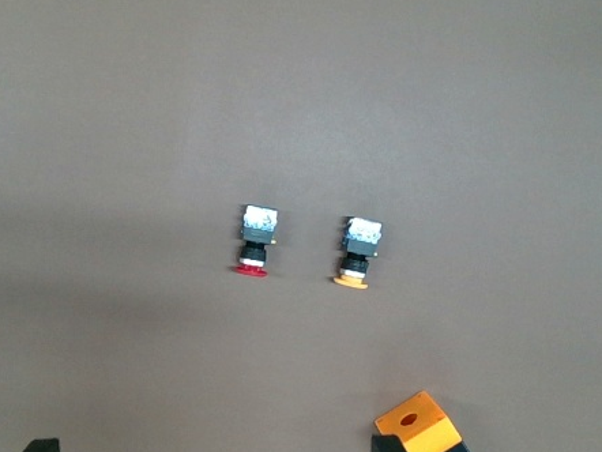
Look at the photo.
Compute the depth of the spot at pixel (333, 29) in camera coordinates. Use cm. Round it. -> 59 cm
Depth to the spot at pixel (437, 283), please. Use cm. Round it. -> 63 cm
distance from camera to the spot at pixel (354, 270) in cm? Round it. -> 60 cm
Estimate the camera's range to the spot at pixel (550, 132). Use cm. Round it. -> 63 cm
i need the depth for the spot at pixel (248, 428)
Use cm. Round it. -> 62 cm
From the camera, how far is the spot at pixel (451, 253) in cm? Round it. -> 63 cm
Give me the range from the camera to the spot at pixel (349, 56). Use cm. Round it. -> 60 cm
